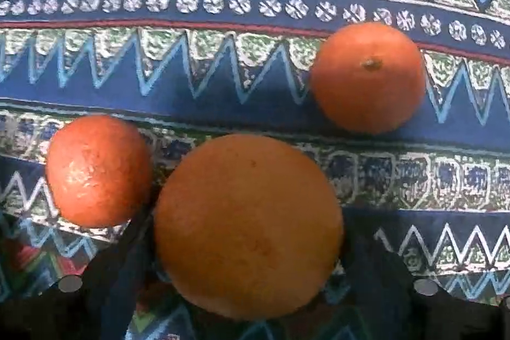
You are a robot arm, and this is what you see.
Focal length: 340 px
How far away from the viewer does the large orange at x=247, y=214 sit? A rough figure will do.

9 cm

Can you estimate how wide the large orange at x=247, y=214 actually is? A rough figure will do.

6 cm

